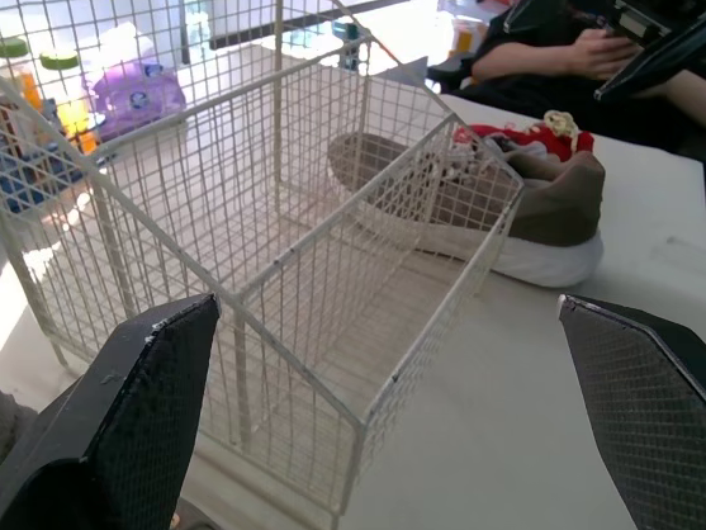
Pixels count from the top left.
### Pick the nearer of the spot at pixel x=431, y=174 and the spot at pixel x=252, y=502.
the spot at pixel x=252, y=502

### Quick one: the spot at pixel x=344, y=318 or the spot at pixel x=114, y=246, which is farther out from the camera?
the spot at pixel x=344, y=318

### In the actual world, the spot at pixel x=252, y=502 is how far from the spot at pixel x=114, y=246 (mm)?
159 mm

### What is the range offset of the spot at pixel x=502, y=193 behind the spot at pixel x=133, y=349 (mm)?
313 mm

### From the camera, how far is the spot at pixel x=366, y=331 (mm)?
382 mm

